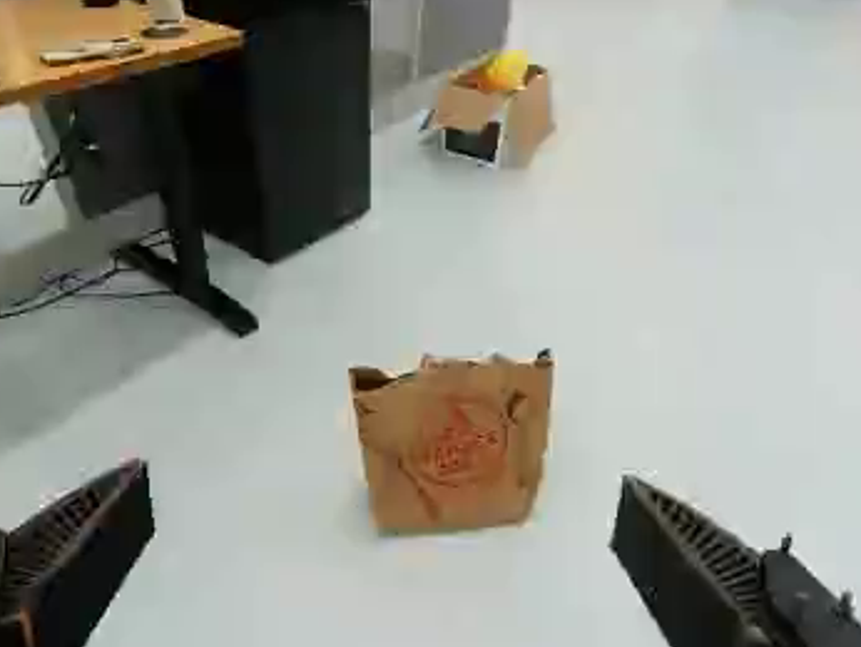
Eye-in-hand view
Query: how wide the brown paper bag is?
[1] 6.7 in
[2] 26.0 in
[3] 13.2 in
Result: [3]
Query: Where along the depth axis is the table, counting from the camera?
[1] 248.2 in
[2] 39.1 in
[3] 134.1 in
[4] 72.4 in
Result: [2]
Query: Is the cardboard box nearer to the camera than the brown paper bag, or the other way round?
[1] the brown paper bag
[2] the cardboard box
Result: [1]
